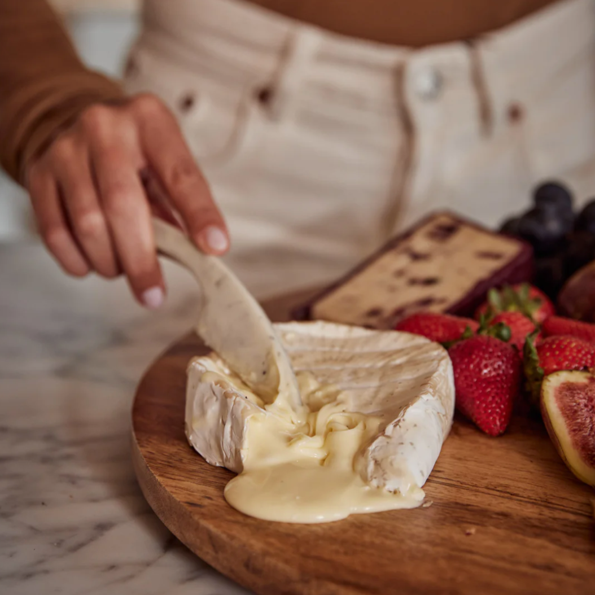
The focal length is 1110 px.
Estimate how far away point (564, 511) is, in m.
0.393
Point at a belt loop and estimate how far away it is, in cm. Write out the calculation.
Pixel: (481, 88)
Edges: (472, 39), (489, 135)
Apparent span = √((489 − 472)² + (135 − 39)²) = 97 px
True span ≈ 5.6 cm
Distance = focal length × true span ÷ apparent span = 1110 × 5.6 ÷ 97 = 64.1 cm
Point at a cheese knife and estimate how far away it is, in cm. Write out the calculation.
Pixel: (233, 319)
Edges: (156, 218), (296, 408)
Apparent span = √((296 − 156)² + (408 − 218)²) = 236 px
True span ≈ 9.5 cm
Distance = focal length × true span ÷ apparent span = 1110 × 9.5 ÷ 236 = 44.7 cm
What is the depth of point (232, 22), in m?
0.625
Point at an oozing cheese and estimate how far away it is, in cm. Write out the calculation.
Pixel: (333, 425)
Edges: (196, 446), (453, 401)
Apparent span = √((453 − 196)² + (446 − 401)²) = 261 px
True span ≈ 9.6 cm
Distance = focal length × true span ÷ apparent span = 1110 × 9.6 ÷ 261 = 40.8 cm
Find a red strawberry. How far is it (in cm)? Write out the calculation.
Pixel: (485, 381)
Edges: (478, 335), (494, 435)
Apparent span = √((494 − 478)² + (435 − 335)²) = 101 px
True span ≈ 4.0 cm
Distance = focal length × true span ÷ apparent span = 1110 × 4.0 ÷ 101 = 44.0 cm
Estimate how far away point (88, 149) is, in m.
0.505
